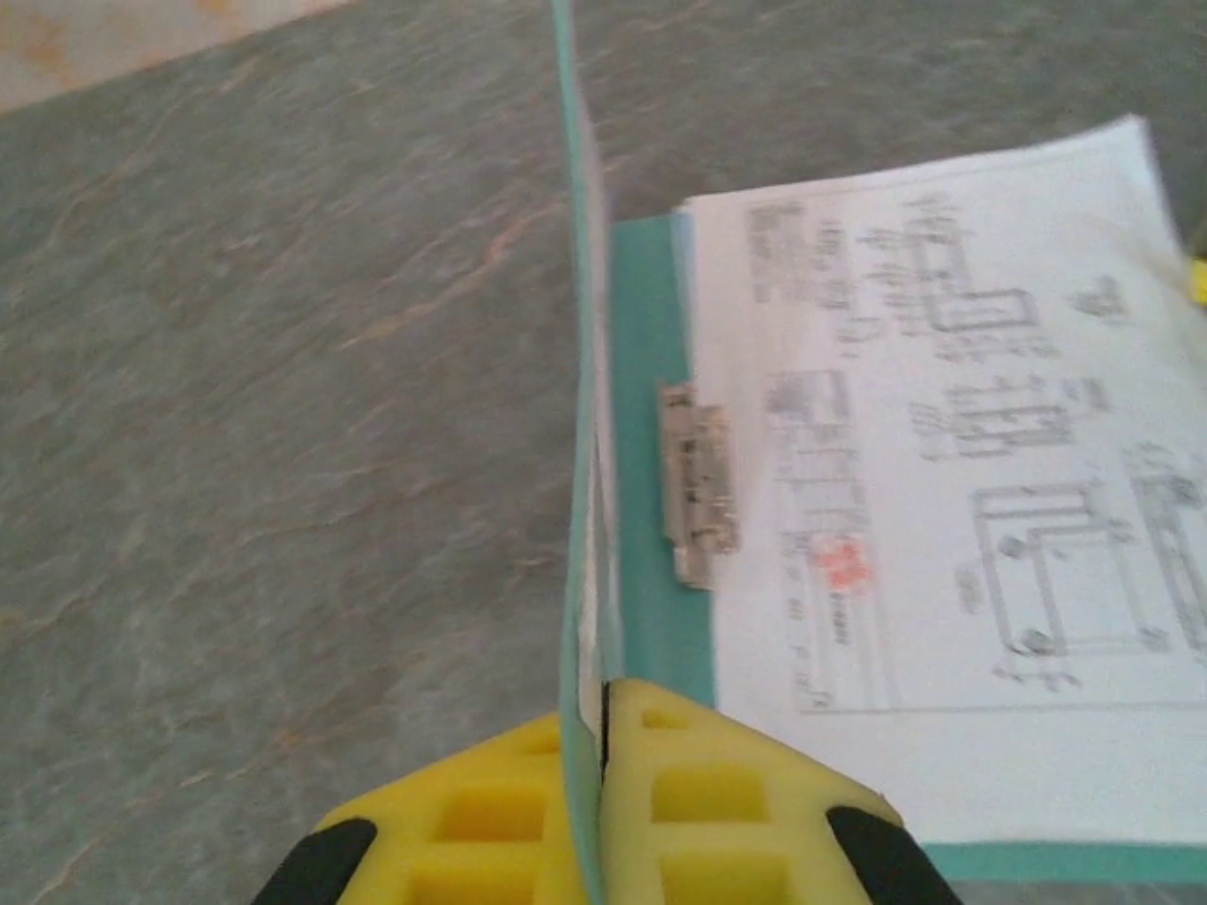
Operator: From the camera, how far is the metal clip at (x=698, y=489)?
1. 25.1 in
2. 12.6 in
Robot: 2
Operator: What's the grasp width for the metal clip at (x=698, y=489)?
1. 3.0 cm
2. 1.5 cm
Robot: 1
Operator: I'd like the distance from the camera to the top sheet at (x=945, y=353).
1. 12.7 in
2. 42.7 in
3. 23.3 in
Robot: 1
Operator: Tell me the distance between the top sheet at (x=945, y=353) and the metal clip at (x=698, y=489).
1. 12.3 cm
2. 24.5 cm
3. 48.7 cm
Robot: 1
